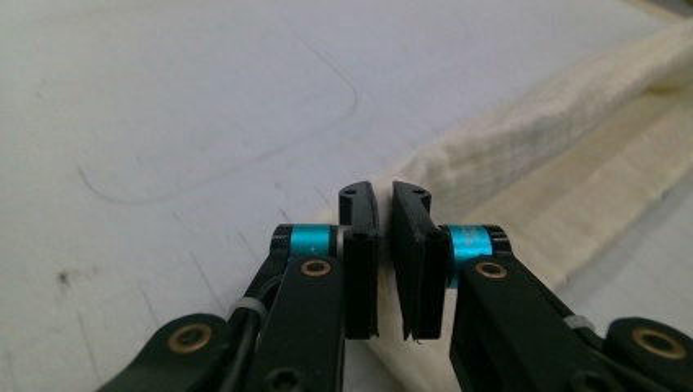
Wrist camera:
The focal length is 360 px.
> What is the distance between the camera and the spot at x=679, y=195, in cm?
19.2 cm, roughly.
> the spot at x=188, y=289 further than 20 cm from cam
No
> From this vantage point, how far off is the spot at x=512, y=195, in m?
The depth is 0.177 m.
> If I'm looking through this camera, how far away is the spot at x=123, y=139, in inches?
6.6 in or so.
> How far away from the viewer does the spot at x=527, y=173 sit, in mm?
Roughly 182 mm from the viewpoint.
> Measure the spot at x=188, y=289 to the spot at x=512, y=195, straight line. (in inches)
I'd say 6.0 in.
